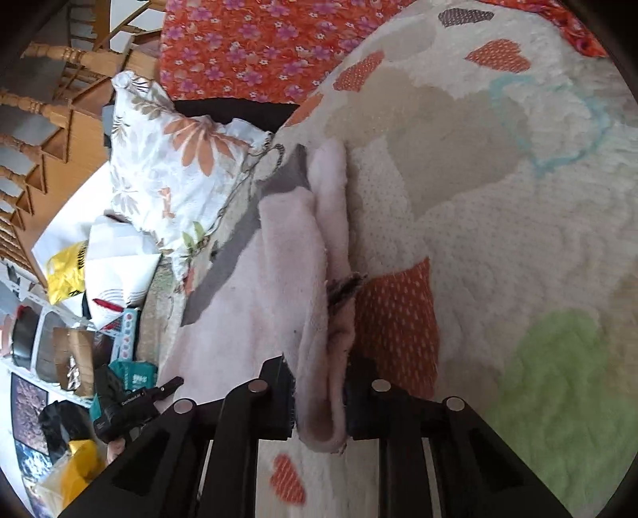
What is the distance between the camera and the point at (x=238, y=415)?
about 0.061 m
Along the viewing direction, how far away is the point at (x=286, y=130)?
about 0.334 m
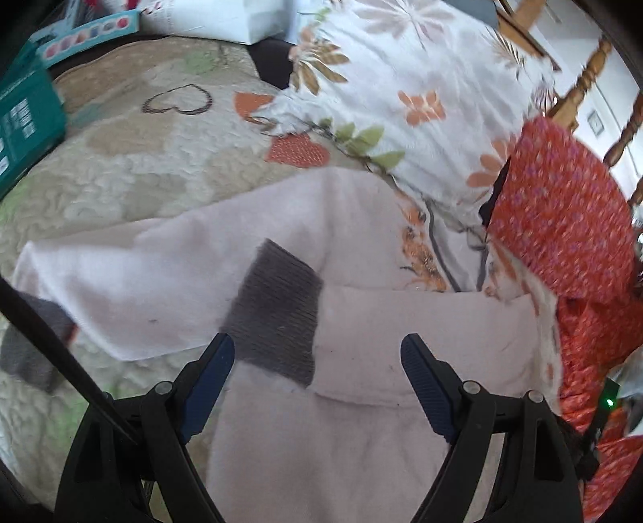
What is the distance between the camera and the point at (x=258, y=351)?
about 0.157 m
Along the viewing direction, how far away is the point at (x=311, y=356)?
about 0.172 m
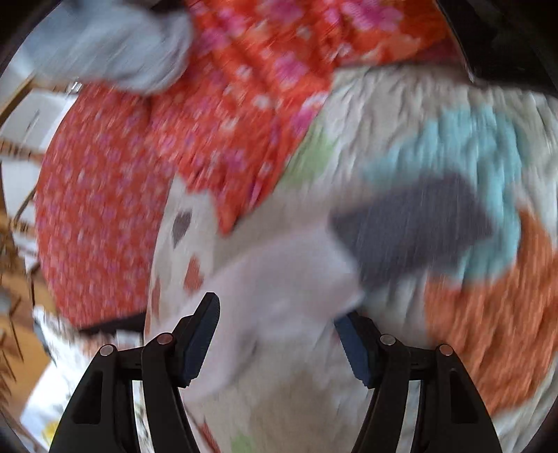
What is the distance between the camera and the point at (x=413, y=170)?
about 0.093 m
Along the viewing direction, how far away is the point at (x=303, y=233)?
about 0.148 m
